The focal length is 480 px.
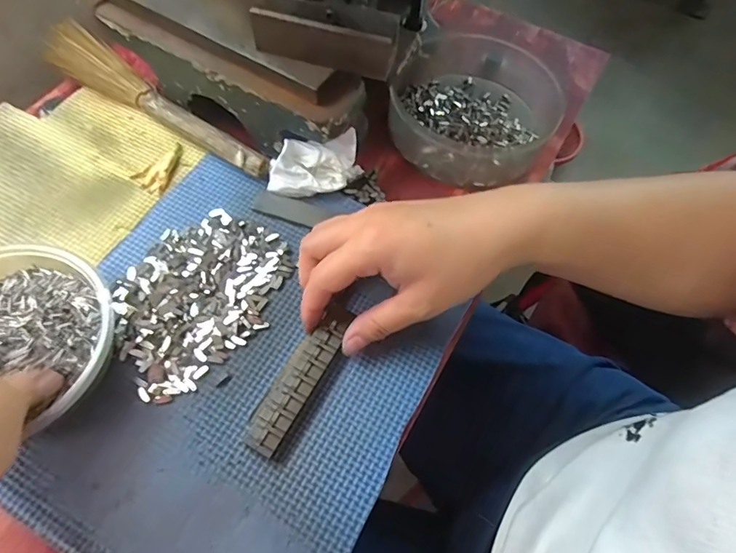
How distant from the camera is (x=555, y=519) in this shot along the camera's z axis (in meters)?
0.301

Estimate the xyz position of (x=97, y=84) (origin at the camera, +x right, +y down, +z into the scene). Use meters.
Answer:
(-0.224, -0.158, 0.394)

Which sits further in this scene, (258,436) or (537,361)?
(537,361)

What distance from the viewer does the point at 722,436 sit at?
0.209 meters

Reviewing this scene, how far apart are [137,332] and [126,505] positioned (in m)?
0.098

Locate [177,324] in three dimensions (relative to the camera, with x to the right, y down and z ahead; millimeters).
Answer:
(-118, 30, 296)

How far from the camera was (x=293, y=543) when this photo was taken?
9.97 inches

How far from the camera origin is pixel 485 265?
263 mm

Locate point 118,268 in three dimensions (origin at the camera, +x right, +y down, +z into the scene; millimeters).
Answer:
(-170, -6, 325)

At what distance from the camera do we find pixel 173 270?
1.029 feet

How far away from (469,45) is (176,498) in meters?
0.415

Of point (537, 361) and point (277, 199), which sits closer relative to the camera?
point (277, 199)

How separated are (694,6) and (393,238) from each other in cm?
231.2

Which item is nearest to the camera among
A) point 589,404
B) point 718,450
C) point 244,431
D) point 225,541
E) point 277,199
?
point 718,450

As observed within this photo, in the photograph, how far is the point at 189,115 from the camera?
0.371 meters

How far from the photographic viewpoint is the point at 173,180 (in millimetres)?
365

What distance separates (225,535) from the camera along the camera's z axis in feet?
0.837

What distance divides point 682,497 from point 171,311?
0.931 feet

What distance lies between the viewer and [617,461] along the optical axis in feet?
1.003

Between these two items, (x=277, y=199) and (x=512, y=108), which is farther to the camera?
(x=512, y=108)

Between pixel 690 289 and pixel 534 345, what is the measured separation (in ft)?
0.529

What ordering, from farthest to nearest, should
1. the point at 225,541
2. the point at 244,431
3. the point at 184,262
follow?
the point at 184,262 > the point at 244,431 > the point at 225,541

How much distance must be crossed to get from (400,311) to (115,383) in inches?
6.94
